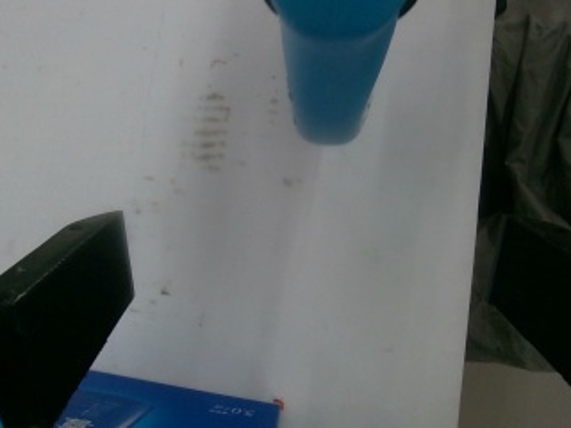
Is point (495,75) nearer than 12 inches to the camera or not?
Answer: no
Quick one: depth of point (375,230)? Give it in inches.
Answer: The estimated depth of point (375,230) from the camera is 13.2 inches.
How far is it from point (570,366) over to point (557,164)? Give it in inches.
Answer: The segment joining point (570,366) and point (557,164) has a length of 18.5 inches.
How far does point (570,366) lie from the point of view of this shot? Give it in inches.
Answer: The distance between the camera and point (570,366) comes out to 2.9 inches.
